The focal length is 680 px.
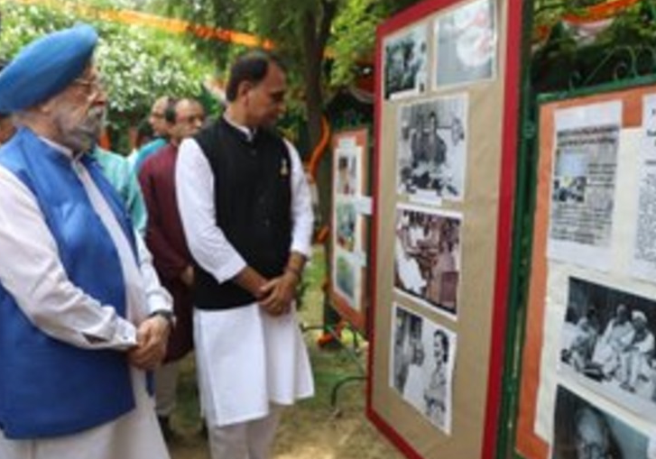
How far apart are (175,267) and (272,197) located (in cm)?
92

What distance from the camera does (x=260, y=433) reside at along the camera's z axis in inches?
112

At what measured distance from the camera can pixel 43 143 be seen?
179cm

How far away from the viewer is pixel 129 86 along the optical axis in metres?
11.0

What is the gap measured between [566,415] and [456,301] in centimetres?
68

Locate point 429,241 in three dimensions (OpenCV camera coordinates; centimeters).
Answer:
(46, 5, 314)

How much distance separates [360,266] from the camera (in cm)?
472

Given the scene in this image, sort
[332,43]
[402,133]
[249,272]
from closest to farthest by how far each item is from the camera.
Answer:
[249,272] < [402,133] < [332,43]

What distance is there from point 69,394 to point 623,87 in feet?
6.01

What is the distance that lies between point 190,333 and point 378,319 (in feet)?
3.34

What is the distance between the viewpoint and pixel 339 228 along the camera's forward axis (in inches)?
206

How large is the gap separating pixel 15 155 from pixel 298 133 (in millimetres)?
6826

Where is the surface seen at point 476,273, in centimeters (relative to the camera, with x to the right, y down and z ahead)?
(60, 18, 280)

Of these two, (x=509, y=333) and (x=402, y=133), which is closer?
(x=509, y=333)

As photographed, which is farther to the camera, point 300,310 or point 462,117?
point 300,310

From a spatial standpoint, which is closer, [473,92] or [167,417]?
[473,92]

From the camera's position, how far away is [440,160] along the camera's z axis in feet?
9.96

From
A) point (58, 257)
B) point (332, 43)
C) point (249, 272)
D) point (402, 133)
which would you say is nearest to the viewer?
point (58, 257)

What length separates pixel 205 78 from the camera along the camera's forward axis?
12399 millimetres

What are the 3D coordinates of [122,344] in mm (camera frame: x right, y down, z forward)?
(-539, 303, 1757)

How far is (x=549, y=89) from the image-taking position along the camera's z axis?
370cm

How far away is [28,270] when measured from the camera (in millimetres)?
1614

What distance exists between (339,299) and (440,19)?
2.69 meters
